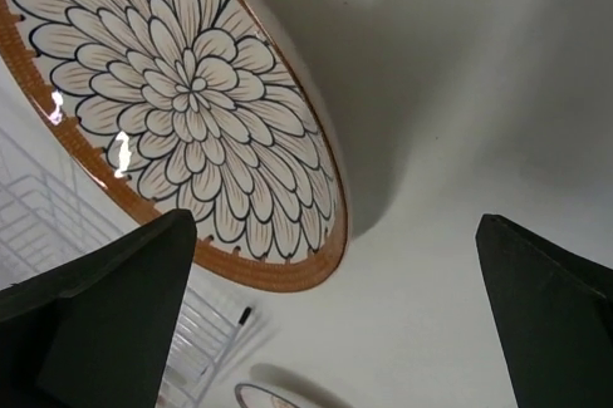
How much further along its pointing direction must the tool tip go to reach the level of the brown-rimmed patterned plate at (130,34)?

Looks like 0.112 m.

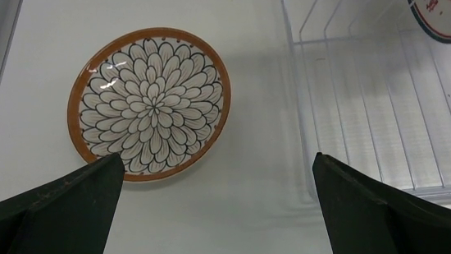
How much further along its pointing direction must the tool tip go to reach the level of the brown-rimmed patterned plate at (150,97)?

Looks like 0.213 m.

